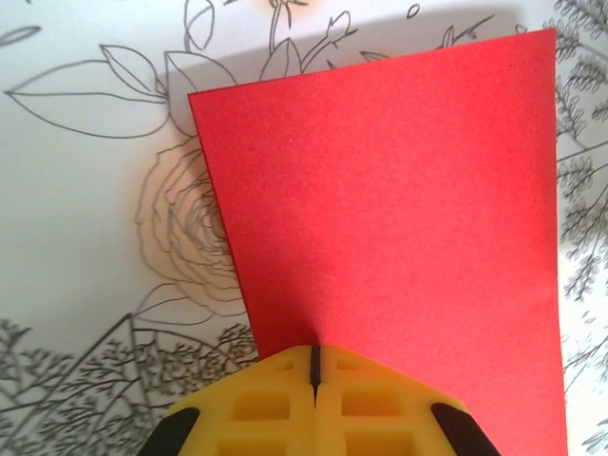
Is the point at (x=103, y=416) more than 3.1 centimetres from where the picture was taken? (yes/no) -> Yes.
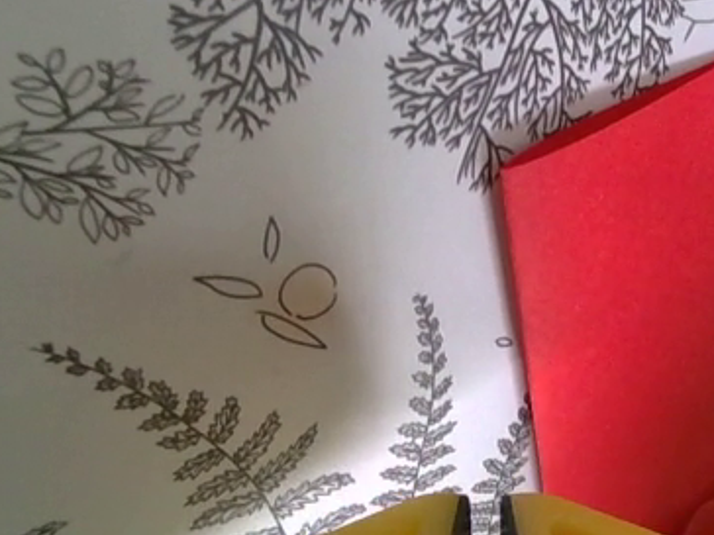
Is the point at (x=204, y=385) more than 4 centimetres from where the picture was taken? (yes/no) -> Yes.
